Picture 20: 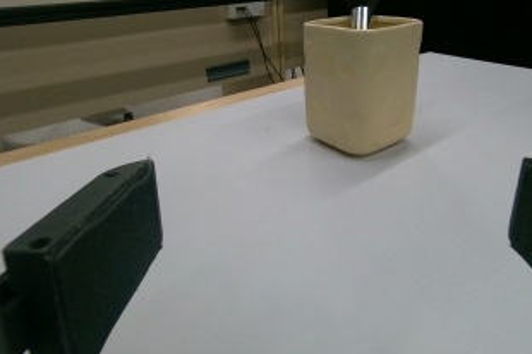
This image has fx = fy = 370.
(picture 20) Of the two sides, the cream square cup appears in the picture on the right.
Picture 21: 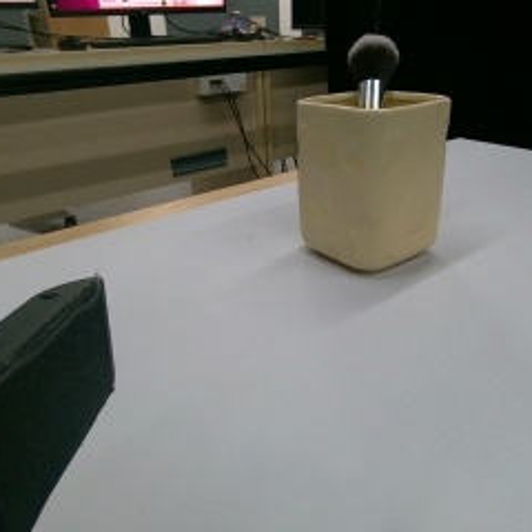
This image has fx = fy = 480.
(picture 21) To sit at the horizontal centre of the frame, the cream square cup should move left.
